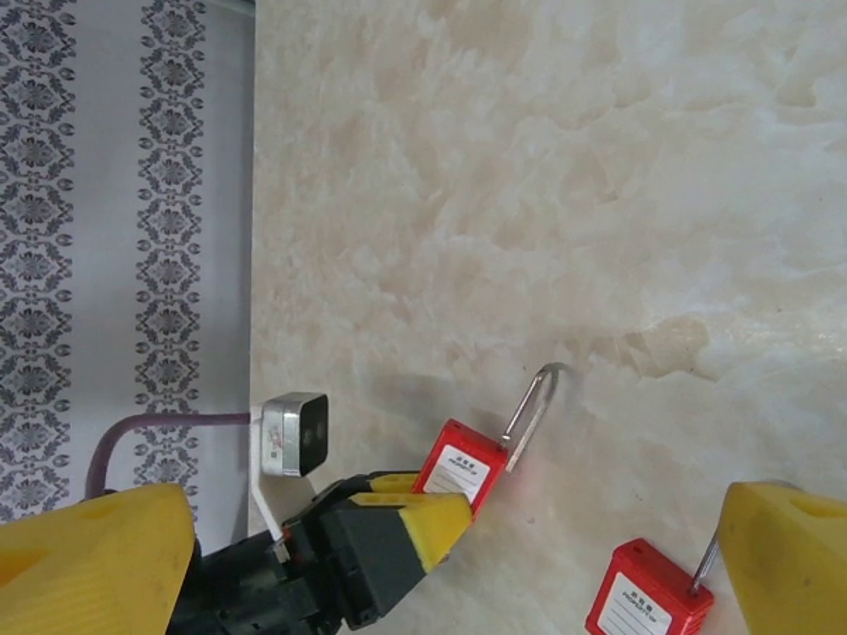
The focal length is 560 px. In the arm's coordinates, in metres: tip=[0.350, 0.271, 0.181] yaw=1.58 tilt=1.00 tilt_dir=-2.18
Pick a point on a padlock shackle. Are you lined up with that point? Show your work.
Padlock shackle: pixel (551, 370)
Spot straight below the gripper: (821, 414)
Gap right in the picture ≈ -0.126 m
Gap up in the picture ≈ 0.010 m
Picture right, in the arm's axes = (cos(yaw), sin(yaw)) = (cos(1.58), sin(1.58)) = (-0.009, 1.000)
Picture up, in the arm's axes = (-sin(yaw), cos(yaw)) = (-1.000, -0.009)
Move = gap right × picture right + gap up × picture up = -0.126 × (-0.009, 1.000) + 0.010 × (-1.000, -0.009) = (-0.009, -0.126) m
Target = tip + move = (0.350, 0.271) + (-0.009, -0.126) = (0.341, 0.145) m
Length of the move = √((-0.009)² + (-0.126)²) = 0.126 m
Lined up (within 0.02 m)? 0.126 ≥ 0.02, so no
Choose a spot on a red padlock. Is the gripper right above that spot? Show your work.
Red padlock: pixel (466, 462)
Spot straight below the gripper: (821, 414)
Gap right in the picture ≈ -0.158 m
Gap up in the picture ≈ -0.040 m
Picture right, in the arm's axes = (cos(yaw), sin(yaw)) = (cos(1.58), sin(1.58)) = (-0.009, 1.000)
Picture up, in the arm's axes = (-sin(yaw), cos(yaw)) = (-1.000, -0.009)
Move = gap right × picture right + gap up × picture up = -0.158 × (-0.009, 1.000) + (-0.040) × (-1.000, -0.009) = (0.041, -0.158) m
Target = tip + move = (0.350, 0.271) + (0.041, -0.158) = (0.391, 0.113) m
Length of the move = √(0.041² + (-0.158)²) = 0.163 m
Lined up (within 0.02 m)? 0.163 ≥ 0.02, so no
